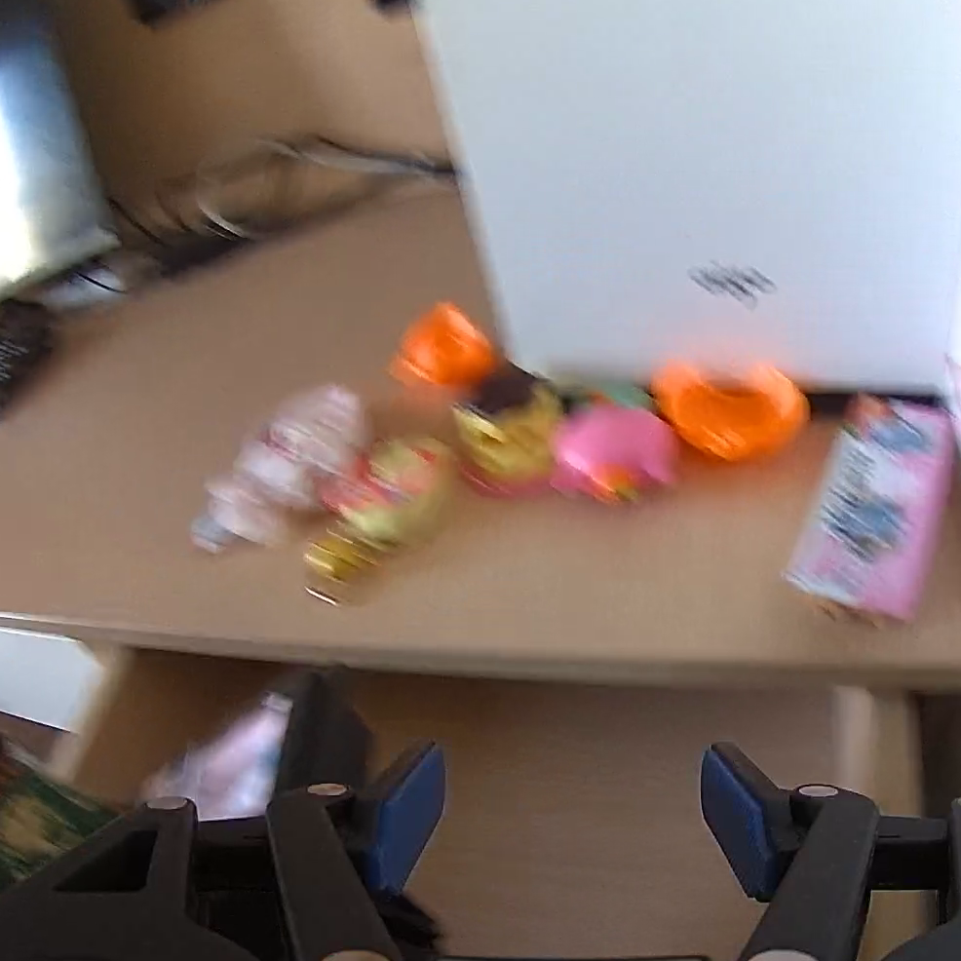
Can you estimate how wide the rounded pink toy actually is? Use m. Return JSON.
=> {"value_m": 0.056}
Which is closer to where the photo was taken from, the rounded pink toy or the dark monitor at pixel x=22, y=201? Return JSON.
=> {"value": "rounded pink toy"}
